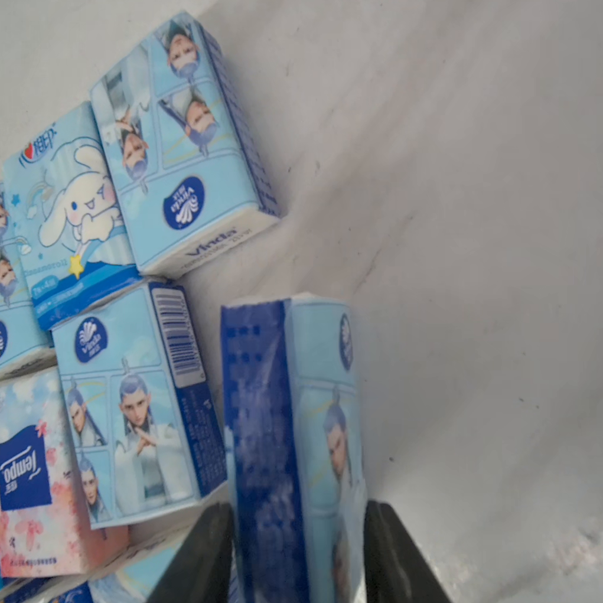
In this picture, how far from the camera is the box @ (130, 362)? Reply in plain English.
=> From where the picture was taken, the box @ (130, 362) is about 14 cm away.
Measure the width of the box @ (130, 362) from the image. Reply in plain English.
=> From the image, the width of the box @ (130, 362) is estimated at 5 cm.
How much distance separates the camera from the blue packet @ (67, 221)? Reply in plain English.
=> From the look of it, the blue packet @ (67, 221) is 15 cm from the camera.
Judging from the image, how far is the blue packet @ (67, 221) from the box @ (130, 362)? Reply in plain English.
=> distance from the blue packet @ (67, 221) to the box @ (130, 362) is roughly 6 cm
